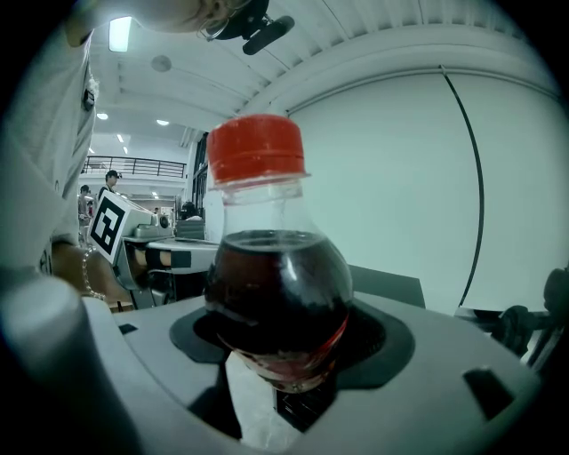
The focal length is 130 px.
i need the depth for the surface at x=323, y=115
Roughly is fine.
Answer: Approximately 112 cm.
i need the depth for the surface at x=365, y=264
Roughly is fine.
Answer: Approximately 98 cm.
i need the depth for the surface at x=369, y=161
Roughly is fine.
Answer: Approximately 91 cm.
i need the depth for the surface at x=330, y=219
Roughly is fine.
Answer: Approximately 118 cm.
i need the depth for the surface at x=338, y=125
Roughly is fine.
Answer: Approximately 104 cm.
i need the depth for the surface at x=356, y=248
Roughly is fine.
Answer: Approximately 103 cm.
